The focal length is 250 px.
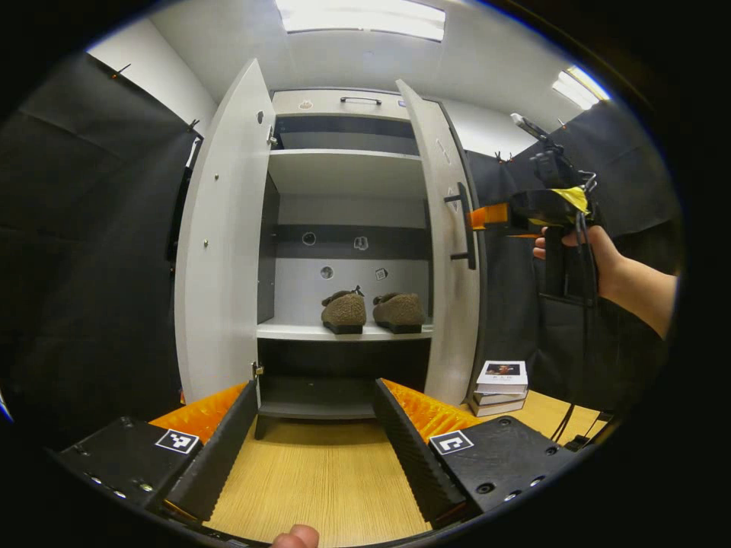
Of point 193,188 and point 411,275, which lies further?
point 411,275

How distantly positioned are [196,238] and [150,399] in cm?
101.1

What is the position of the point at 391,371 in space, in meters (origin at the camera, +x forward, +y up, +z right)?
(0.717, -0.347, 0.093)

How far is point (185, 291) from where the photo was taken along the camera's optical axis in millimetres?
182

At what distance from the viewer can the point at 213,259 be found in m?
0.250

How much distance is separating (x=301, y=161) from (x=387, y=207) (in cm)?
31.8

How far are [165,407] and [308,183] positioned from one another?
119.2 cm

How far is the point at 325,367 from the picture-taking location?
69.7 cm

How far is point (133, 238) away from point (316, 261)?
746mm

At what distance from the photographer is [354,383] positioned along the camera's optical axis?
0.598 metres

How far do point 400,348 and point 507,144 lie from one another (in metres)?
1.745

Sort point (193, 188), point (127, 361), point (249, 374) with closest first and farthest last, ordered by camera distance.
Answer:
point (193, 188)
point (249, 374)
point (127, 361)

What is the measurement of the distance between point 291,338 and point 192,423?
15.51 inches

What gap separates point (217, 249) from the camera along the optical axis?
25.9 cm

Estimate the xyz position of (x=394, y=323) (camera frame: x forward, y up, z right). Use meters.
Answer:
(0.458, -0.108, 0.057)

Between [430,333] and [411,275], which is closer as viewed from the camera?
[430,333]

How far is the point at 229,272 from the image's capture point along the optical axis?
11.98 inches

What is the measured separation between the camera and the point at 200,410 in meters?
0.083

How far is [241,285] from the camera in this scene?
0.360 metres

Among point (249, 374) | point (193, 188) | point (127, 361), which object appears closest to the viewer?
point (193, 188)

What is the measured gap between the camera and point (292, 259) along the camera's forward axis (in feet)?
2.297

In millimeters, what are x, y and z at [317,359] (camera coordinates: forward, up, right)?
(691, -298, -138)

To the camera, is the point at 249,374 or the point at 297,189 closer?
the point at 249,374
